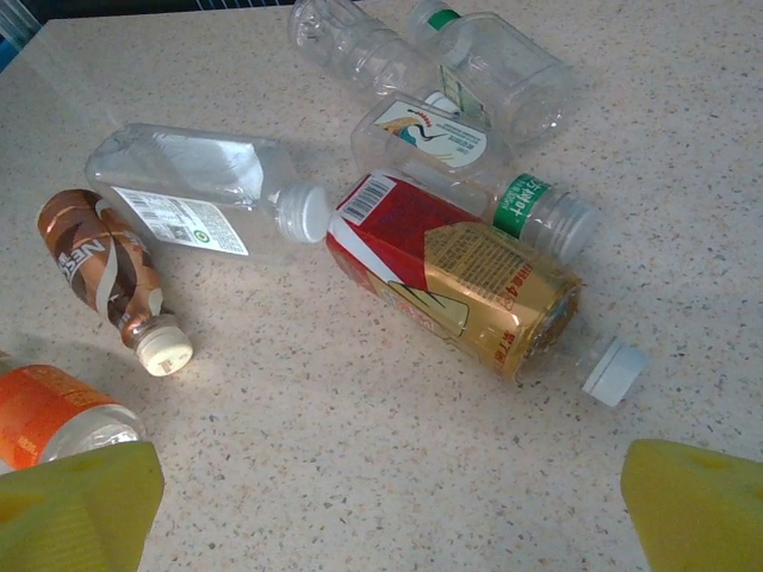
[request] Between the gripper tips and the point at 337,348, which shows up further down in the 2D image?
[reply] In the 2D image, the gripper tips appear further down.
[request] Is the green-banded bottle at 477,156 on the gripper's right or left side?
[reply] Confirmed: right.
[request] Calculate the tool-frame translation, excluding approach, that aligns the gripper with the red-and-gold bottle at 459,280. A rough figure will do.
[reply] It's 4 centimeters right and 3 centimeters down.
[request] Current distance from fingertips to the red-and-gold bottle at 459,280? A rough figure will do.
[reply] 15 centimeters.
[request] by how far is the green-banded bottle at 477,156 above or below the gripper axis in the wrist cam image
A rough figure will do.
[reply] Jog 2 centimeters up.
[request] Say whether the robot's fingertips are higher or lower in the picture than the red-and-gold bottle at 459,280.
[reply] The robot's fingertips are lower in the picture.
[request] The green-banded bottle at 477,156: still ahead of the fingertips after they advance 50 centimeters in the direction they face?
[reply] no
